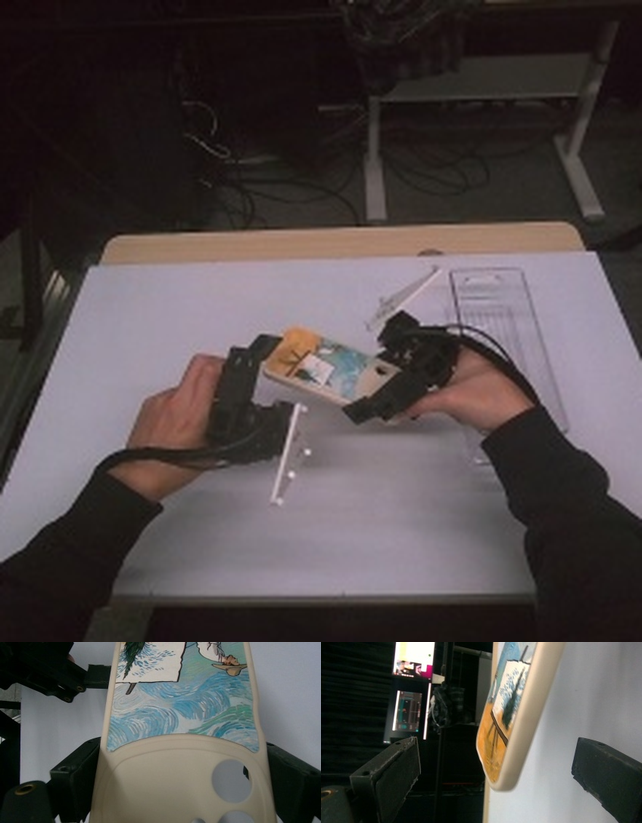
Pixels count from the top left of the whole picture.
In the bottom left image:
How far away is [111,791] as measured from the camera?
0.067 m

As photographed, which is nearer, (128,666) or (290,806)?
(290,806)

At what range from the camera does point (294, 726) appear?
6.46 inches

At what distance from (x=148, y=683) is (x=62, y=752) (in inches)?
7.38

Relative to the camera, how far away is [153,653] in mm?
84

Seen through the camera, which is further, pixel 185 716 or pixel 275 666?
pixel 275 666

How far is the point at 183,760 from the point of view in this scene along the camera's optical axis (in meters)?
0.065

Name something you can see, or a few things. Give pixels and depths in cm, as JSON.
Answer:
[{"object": "phone case", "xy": [181, 766], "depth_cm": 6.5}]

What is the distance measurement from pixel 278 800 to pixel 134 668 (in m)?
0.088

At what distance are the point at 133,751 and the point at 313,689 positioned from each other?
21.2 centimetres

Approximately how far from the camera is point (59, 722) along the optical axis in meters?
0.232

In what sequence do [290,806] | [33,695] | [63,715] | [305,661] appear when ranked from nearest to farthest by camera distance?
1. [290,806]
2. [305,661]
3. [63,715]
4. [33,695]

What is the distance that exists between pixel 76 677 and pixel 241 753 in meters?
0.135

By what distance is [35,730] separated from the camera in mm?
237

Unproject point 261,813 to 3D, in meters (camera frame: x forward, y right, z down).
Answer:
(0.065, 0.041, 0.032)

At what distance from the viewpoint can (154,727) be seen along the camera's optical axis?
0.229 feet

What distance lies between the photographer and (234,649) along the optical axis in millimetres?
81

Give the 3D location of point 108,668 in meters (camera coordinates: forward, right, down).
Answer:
(0.144, -0.045, -0.057)
